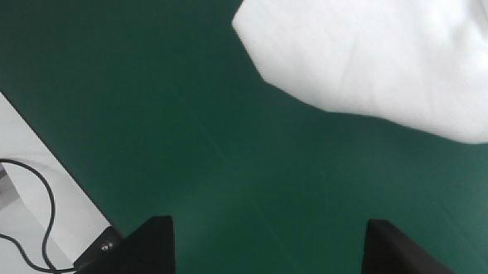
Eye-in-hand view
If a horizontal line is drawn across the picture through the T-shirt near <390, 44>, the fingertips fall below it.
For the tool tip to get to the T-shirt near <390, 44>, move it 46 millimeters to the right, 52 millimeters up and 53 millimeters forward.
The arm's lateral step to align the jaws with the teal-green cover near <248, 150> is 10 millimeters to the left.
